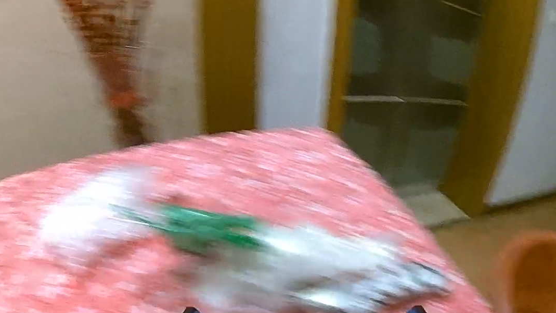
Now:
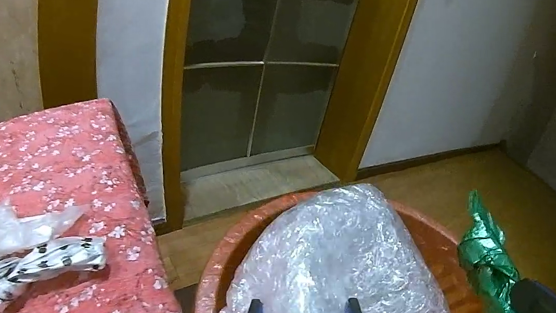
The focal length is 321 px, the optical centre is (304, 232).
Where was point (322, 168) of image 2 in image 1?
[450, 204]
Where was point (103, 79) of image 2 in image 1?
[263, 104]
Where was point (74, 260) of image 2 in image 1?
[431, 283]
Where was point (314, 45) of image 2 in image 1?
[444, 82]
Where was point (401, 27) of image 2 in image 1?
[523, 66]
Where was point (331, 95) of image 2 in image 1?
[458, 131]
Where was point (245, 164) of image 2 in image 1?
hidden
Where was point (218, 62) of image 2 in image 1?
[359, 96]
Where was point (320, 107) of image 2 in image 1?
[448, 144]
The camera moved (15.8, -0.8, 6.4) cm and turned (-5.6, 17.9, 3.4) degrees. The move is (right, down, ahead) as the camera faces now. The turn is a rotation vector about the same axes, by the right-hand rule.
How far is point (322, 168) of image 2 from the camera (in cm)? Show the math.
Same point in image 1: (450, 204)
Lens distortion: too large to triangulate
Depth ≈ 178.5 cm
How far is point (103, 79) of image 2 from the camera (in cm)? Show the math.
Same point in image 1: (263, 104)
Lens distortion: too large to triangulate
Depth ≈ 66.6 cm
